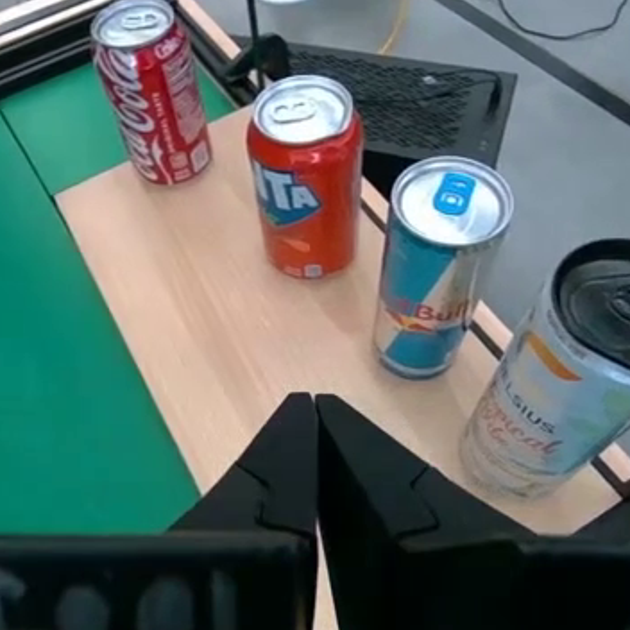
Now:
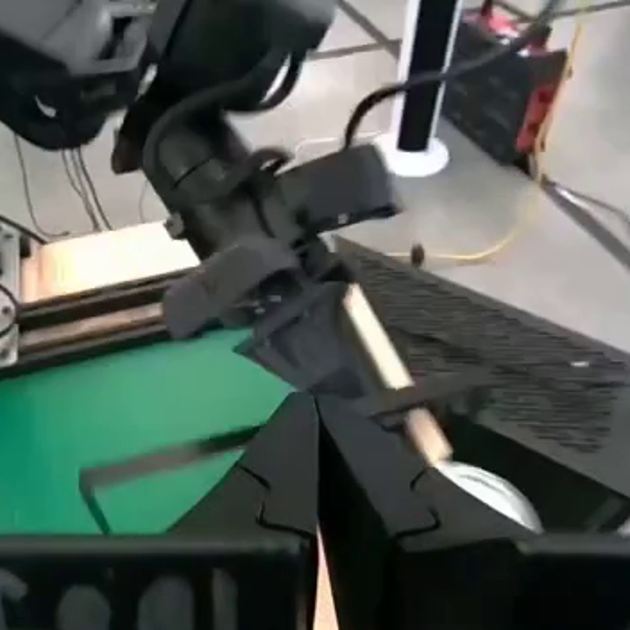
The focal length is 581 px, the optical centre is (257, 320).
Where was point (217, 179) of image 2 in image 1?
moved
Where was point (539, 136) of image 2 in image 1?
out of view
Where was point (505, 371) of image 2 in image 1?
[371, 104]
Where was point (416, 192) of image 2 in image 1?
[299, 14]
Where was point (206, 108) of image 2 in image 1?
moved
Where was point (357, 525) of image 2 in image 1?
on the gripper
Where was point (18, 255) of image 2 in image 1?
out of view
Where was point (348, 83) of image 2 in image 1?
out of view
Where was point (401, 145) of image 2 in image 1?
out of view
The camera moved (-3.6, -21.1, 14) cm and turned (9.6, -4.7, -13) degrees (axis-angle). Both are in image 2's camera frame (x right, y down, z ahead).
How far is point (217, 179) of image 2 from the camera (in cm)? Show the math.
Match in image 1: it moved, so can't triangulate
Depth by eye ~ 30.1 cm
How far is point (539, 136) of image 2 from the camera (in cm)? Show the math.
Match in image 1: out of view, so can't triangulate
Depth by eye ~ 212.8 cm
